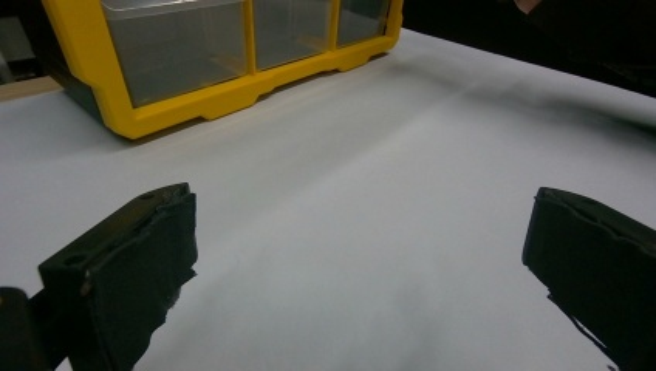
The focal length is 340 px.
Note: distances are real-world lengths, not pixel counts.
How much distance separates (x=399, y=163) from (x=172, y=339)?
20.0 cm

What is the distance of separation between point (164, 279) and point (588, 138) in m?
0.404

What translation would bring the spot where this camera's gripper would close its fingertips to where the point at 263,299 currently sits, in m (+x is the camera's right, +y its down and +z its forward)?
(-0.042, 0.050, 0.058)

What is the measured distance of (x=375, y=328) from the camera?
16.4 cm

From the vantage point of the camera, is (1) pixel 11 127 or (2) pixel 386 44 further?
(2) pixel 386 44

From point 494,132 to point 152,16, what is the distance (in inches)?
12.26

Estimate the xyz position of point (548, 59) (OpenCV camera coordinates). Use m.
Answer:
(0.338, -0.194, 0.510)

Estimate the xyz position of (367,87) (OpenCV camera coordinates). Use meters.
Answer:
(0.046, -0.115, 0.390)

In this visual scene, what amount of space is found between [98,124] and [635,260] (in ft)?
1.119

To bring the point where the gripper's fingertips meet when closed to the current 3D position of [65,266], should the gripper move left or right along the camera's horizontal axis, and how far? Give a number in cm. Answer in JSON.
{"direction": "left", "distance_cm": 5.3}

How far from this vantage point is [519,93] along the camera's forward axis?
414mm

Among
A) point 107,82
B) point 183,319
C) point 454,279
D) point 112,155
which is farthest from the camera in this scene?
point 112,155

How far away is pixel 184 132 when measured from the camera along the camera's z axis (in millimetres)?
285

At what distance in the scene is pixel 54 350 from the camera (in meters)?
0.055

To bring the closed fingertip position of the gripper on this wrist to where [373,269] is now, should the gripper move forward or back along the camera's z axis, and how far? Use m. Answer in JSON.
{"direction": "forward", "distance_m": 0.077}

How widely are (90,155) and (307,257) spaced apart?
7.37 inches

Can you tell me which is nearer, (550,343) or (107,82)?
(550,343)

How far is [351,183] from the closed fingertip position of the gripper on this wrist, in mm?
138

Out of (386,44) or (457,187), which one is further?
(386,44)

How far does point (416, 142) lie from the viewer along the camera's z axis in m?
0.303

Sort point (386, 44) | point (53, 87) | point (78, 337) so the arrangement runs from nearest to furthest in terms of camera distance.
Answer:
point (78, 337), point (53, 87), point (386, 44)

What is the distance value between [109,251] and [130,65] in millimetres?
232

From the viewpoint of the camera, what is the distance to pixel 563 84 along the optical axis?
1.484ft

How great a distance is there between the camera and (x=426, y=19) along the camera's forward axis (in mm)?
600

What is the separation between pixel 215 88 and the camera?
0.298m

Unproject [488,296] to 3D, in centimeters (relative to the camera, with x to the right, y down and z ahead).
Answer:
(8.8, 6.1, 18.4)

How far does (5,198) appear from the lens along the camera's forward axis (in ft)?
0.689
